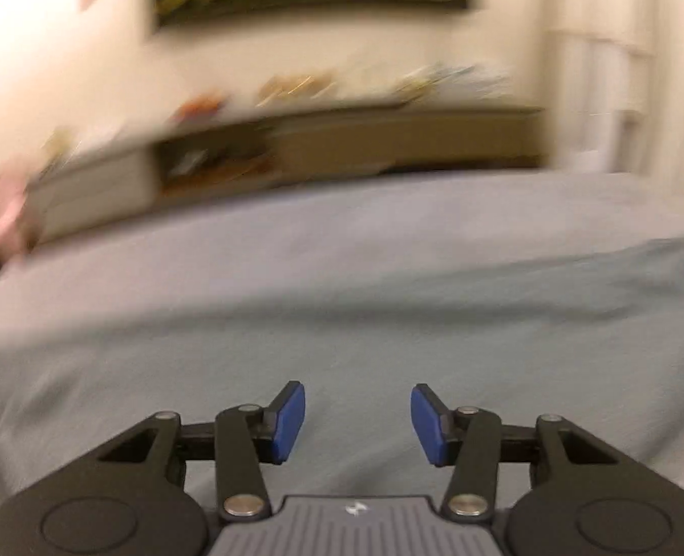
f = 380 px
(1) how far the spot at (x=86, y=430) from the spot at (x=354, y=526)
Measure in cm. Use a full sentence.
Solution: The distance of the spot at (x=86, y=430) from the spot at (x=354, y=526) is about 27.0 centimetres.
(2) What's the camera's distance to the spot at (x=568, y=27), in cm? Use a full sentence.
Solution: Measured from the camera, the spot at (x=568, y=27) is 125.7 centimetres away.
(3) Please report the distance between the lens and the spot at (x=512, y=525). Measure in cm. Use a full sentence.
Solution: The estimated depth of the spot at (x=512, y=525) from the camera is 5.0 centimetres.
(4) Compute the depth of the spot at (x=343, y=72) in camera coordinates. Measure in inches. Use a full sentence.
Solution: The spot at (x=343, y=72) has a depth from the camera of 60.4 inches.
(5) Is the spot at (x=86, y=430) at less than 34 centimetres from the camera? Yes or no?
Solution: Yes.
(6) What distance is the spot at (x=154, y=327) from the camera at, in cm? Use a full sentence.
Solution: The distance from the camera to the spot at (x=154, y=327) is 31.6 centimetres.
